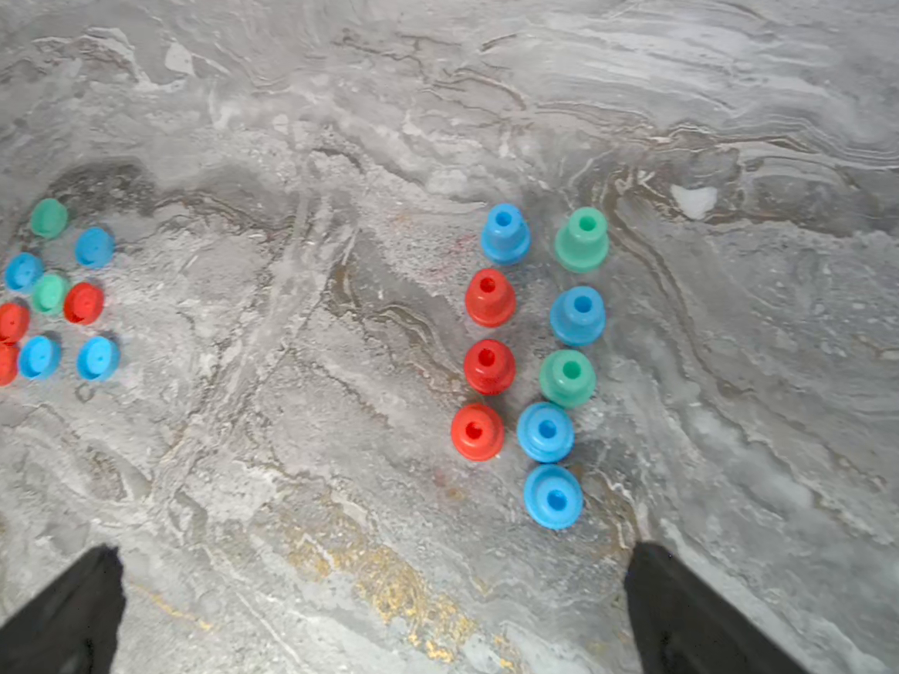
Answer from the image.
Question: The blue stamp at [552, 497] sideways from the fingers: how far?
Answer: right 2.9 inches

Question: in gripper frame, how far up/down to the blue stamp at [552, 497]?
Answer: down 3.6 inches

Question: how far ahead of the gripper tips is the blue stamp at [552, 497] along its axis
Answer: 4.0 inches

